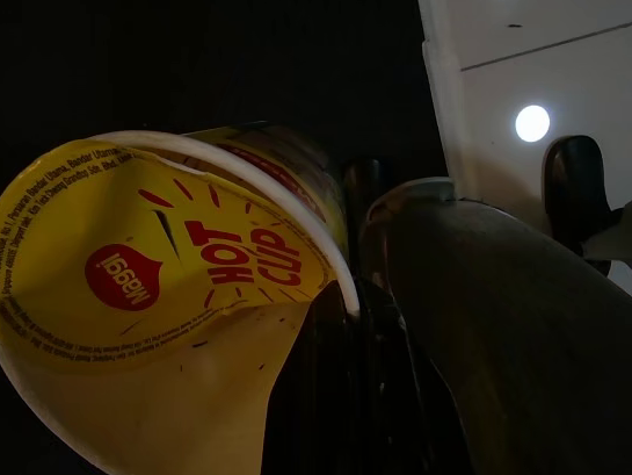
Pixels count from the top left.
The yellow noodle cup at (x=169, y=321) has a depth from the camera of 15.1 cm.
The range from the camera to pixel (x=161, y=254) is 14.2 cm.
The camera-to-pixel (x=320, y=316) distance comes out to 8.2 cm.
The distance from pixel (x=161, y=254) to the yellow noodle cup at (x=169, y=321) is 2.3 cm.
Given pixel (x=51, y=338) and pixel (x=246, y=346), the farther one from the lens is pixel (x=246, y=346).
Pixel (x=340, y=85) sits 57.3 cm from the camera.
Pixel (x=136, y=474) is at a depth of 11.0 cm.
